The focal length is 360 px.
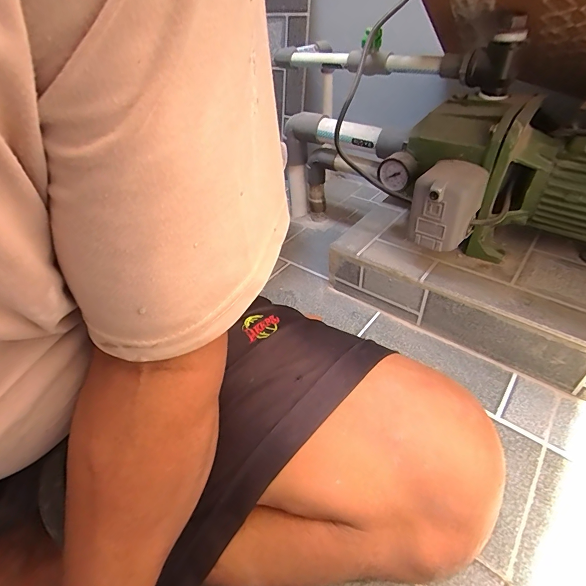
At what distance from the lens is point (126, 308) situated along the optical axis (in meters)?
0.17

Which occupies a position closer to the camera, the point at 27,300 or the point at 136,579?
the point at 27,300

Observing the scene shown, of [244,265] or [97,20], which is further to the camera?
[244,265]

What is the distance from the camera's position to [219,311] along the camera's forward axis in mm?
199

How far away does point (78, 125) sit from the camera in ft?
0.38

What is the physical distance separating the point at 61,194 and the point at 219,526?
0.768 ft

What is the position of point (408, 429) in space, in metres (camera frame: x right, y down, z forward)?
(0.077, 0.091, 0.241)

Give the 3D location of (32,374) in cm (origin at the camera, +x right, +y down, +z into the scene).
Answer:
(-15.8, 5.0, 21.9)

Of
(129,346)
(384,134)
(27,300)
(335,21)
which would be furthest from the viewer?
(335,21)

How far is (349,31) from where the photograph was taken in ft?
2.26

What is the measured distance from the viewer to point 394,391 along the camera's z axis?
25.6 cm

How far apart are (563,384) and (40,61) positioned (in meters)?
0.56

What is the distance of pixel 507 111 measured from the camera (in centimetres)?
44.3

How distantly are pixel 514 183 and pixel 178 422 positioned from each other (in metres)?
0.48

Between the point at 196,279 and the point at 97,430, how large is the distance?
12.4 centimetres

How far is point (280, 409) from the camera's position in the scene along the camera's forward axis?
0.26 meters

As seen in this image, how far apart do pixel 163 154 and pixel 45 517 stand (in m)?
0.31

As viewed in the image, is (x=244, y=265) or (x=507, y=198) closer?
(x=244, y=265)

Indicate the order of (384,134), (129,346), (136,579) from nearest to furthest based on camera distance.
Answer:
1. (129,346)
2. (136,579)
3. (384,134)

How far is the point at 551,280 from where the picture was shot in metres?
0.48

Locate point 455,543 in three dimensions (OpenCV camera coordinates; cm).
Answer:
(10.5, 16.1, 23.3)

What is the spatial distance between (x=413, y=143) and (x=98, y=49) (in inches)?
19.52

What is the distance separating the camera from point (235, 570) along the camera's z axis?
9.94 inches
